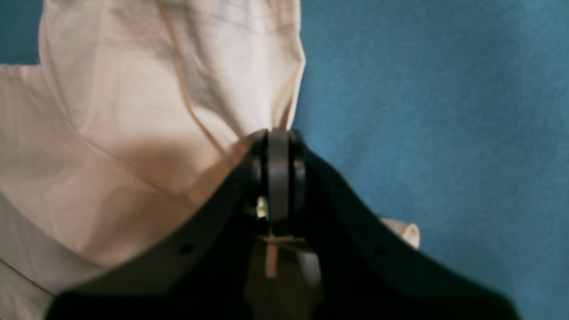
camera to the surface at [280, 197] distance pls
Round it.
Answer: 9 cm.
Can you tell how far the surface at [372, 230] is from the camera? Round it.
Answer: 6 cm.
Say the depth of the surface at [285, 188]. Round it.
Answer: 9 cm.
What is the distance between the surface at [403, 291] and the surface at [319, 178], measured point to point? Round it.
Answer: 4 cm.
Which sits closer to the camera, the surface at [239, 174] or the surface at [403, 291], in this frame?
Answer: The surface at [403, 291].
Let me know the depth of the surface at [300, 195]. Round it.
Answer: 9 cm.
What's the depth to the surface at [319, 178]? Round it.
Answer: 8 cm.
